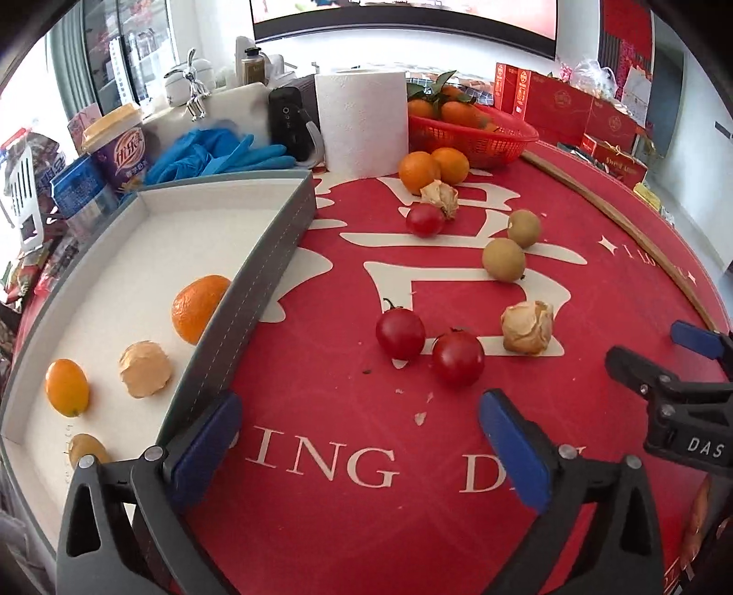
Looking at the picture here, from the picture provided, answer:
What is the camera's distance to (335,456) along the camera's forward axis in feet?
0.335

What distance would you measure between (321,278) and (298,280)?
0.044ft

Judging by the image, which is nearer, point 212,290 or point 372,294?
point 212,290

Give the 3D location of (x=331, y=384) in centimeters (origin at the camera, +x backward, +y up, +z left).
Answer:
(-12.1, -3.2, 1.2)

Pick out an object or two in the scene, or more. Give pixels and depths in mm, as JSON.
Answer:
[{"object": "red table", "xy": [347, 412], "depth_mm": 113}, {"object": "tray", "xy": [274, 256], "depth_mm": 145}]

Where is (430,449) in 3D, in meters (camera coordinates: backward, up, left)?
(-0.101, -0.055, -0.029)

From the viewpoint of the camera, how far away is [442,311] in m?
0.142

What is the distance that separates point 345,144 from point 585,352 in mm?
234

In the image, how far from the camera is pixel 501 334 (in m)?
0.131

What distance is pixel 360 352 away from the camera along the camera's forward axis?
0.130 meters

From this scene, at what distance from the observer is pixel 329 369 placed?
0.412 feet

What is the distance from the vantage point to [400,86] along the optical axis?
0.174 m

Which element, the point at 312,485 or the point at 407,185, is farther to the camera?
the point at 407,185

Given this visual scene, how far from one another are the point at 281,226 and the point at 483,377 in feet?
0.423

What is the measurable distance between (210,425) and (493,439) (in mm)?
101

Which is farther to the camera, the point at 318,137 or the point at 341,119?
the point at 318,137

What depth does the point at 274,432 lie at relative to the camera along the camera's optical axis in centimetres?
10.8

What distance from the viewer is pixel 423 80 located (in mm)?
1054
